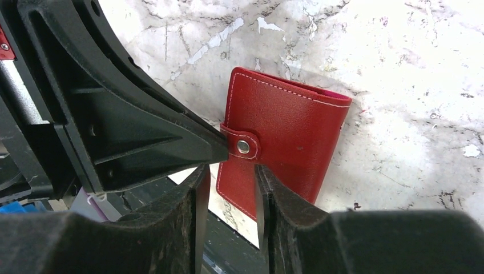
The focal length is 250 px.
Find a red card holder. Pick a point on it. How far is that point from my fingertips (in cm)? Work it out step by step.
Where the fingertips would meet: pixel (232, 169), depth ≈ 14.9 cm
Red card holder: pixel (281, 125), depth ≈ 14.9 cm
Ahead = object depth - fingertip depth = 14.9 - 14.9 = 0.0 cm
Right of the fingertips ≈ 3.0 cm
Down from the fingertips ≈ -2.6 cm
Straight-line distance = √(ahead² + right² + down²) = √(0.0² + 3.0² + (-2.6)²) = 4.0 cm
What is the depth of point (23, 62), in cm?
9.4
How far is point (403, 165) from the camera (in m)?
0.14
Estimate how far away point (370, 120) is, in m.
0.14
